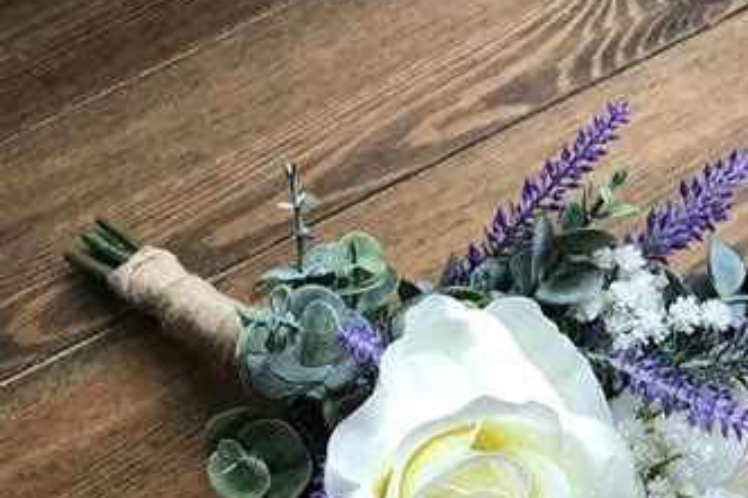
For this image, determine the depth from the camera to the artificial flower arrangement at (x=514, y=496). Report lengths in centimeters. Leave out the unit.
78.7

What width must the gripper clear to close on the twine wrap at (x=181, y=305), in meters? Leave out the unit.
0.022

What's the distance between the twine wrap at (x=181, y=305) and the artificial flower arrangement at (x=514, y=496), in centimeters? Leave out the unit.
18.3

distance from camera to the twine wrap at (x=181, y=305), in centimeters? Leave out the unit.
90.6

